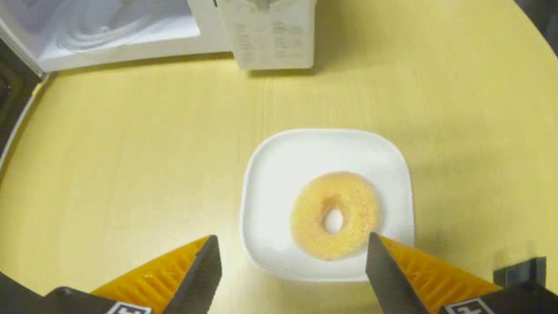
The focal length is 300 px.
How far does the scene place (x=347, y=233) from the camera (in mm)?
215

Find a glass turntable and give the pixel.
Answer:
[119,12]

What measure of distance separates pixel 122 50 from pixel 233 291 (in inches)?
12.67

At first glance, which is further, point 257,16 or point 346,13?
point 346,13

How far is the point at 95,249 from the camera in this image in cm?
24.4

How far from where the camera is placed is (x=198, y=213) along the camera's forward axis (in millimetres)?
252

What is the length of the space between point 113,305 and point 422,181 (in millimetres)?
249

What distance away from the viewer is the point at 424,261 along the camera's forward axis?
114mm

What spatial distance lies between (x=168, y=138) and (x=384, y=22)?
308mm

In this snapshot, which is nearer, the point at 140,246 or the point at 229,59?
the point at 140,246

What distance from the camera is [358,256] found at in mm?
219

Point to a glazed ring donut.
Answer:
(336, 215)

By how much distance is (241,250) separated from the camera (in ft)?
0.770

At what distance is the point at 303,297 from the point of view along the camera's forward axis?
21.3cm

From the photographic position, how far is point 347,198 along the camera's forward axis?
0.223 m

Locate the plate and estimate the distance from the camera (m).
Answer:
[278,198], 0.249 m

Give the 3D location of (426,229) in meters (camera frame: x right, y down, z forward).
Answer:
(0.126, 0.074, 0.221)

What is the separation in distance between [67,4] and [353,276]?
1.926 ft

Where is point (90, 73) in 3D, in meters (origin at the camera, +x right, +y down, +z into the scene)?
(-0.276, -0.127, 0.338)

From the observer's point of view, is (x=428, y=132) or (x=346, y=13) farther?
(x=346, y=13)
